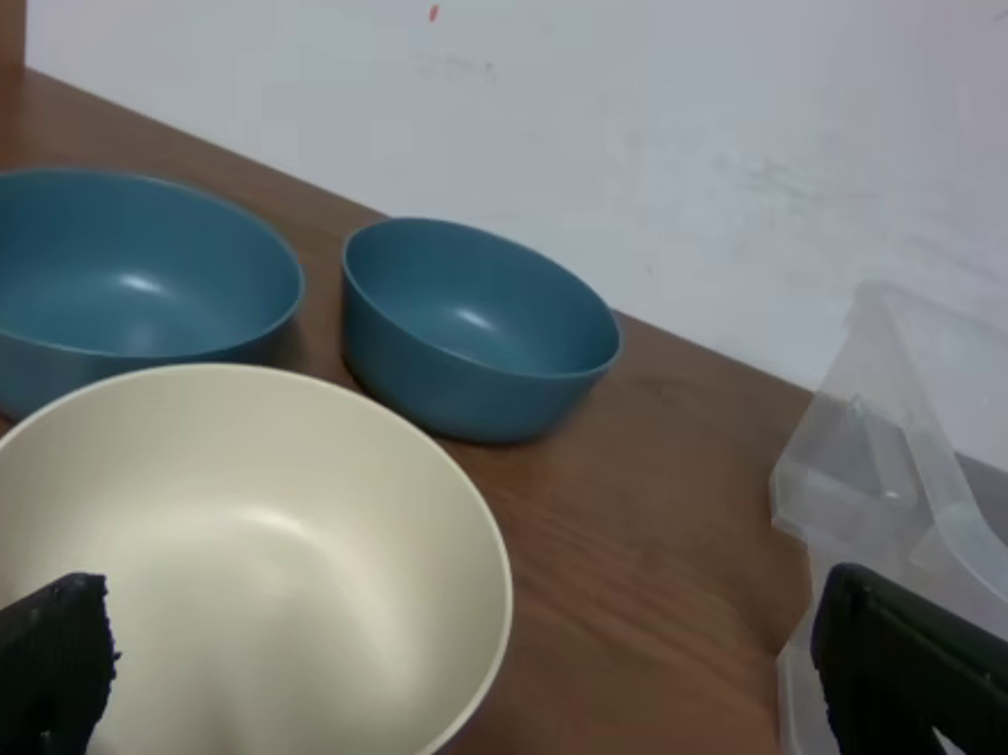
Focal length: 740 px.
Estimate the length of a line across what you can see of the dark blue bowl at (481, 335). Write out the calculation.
Physical size ≈ 15.7 cm
Opposite edges: (344, 271), (585, 391)
Size in the image = √((585 − 344)² + (391 − 271)²) = 269 px
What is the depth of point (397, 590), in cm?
28.5
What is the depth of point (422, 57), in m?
0.58
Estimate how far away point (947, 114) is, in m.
0.50
